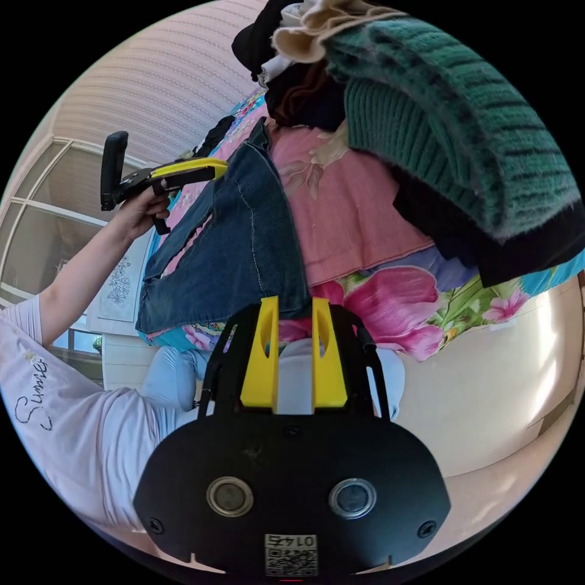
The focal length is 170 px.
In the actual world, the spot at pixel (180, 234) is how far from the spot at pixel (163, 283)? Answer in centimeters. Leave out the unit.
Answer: 18.9
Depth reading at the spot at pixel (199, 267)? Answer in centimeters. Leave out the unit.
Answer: 32.0
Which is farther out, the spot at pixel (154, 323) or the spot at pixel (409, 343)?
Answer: spot at pixel (154, 323)
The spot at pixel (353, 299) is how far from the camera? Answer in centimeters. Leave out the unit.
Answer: 16.4
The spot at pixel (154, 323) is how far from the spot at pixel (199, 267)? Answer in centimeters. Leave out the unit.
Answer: 48.7
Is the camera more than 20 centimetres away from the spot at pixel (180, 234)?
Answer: Yes
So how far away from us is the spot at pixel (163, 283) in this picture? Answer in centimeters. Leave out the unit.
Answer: 48.5
